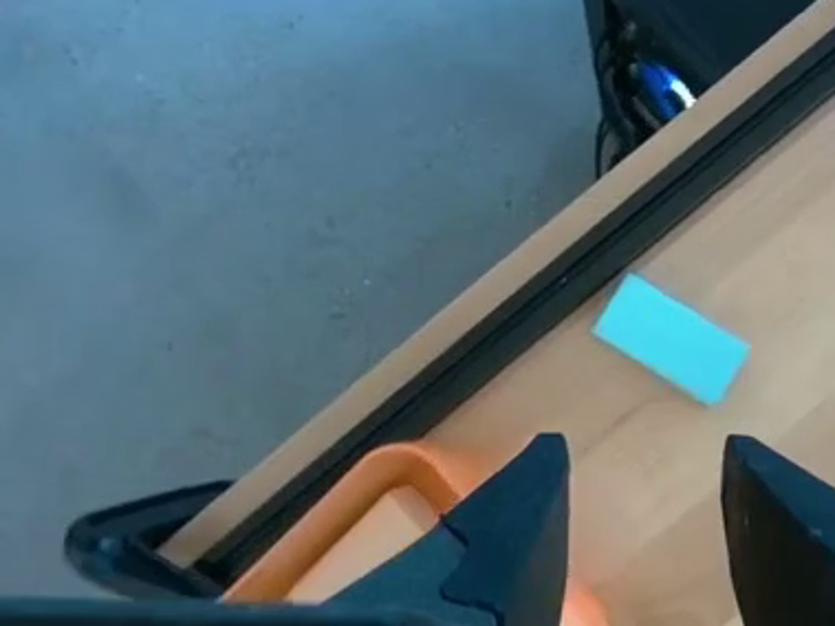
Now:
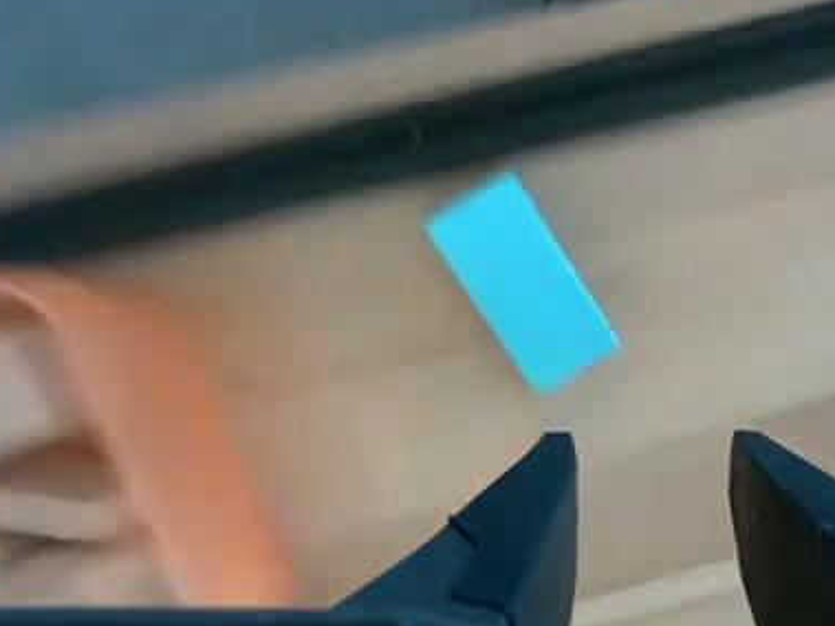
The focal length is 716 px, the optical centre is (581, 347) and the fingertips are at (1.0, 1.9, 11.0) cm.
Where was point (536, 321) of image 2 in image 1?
[689, 358]
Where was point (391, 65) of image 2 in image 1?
[531, 248]
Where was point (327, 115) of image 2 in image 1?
[510, 294]
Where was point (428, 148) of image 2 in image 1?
[572, 284]
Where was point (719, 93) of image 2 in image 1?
[738, 163]
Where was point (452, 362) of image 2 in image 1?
[650, 410]
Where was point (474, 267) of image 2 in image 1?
[635, 343]
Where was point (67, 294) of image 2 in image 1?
[435, 448]
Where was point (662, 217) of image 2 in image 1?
[740, 254]
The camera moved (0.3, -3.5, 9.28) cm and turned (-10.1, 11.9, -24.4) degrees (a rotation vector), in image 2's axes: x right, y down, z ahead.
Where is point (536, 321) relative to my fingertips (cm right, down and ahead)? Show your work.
Match in image 1: (689, 358)
Lens distortion: small
Corrected for the turn = (689, 358) rotated by (10.1, -11.9, 24.4) degrees = (556, 247)
Shift in y = 247 - 321 = -74 px
Pixels from centre = 247 - 347 = -100 px
Depth = (focal length × move down - pixels from centre × move ahead) / shift = (716 × (-3.5) - (-100) × 9.28) / (-74) = (-2506 - (-928)) / (-74) = -1578 / (-74) = 21.3 cm
Right of the camera = (x - centre x) × depth / focal length = (536 - 581) × 21.3 / 716 = -1.3 cm
Down from the camera = (y - centre y) × depth / focal length = (321 - 347) × 21.3 / 716 = -0.8 cm
Offset = (right, down, depth) - fingertips = (-1.3, -0.8, 21.3) - (1.0, 1.9, 11.0) = (-2.3, -2.7, 10.3) cm
Between the fingers? no
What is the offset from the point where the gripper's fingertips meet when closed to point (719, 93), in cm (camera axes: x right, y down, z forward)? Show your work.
Match in image 1: (738, 163)
Lens distortion: small
Corrected for the turn = (738, 163) rotated by (10.1, -11.9, 24.4) degrees = (685, 87)
Shift in x = 685 - 719 = -34 px
Pixels from centre = 685 - 581 = 104 px
Depth = (focal length × move right - pixels from centre × move ahead) / shift = (716 × 0.3 - 104 × 9.28) / (-34) = (214.8 - 965.12) / (-34) = -750.32 / (-34) = 22.1 cm
Right of the camera = (x - centre x) × depth / focal length = (719 - 581) × 22.1 / 716 = 4.3 cm
Down from the camera = (y - centre y) × depth / focal length = (93 - 347) × 22.1 / 716 = -7.8 cm
Offset = (right, down, depth) - fingertips = (4.3, -7.8, 22.1) - (1.0, 1.9, 11.0) = (3.3, -9.7, 11.1) cm
Between the fingers? no
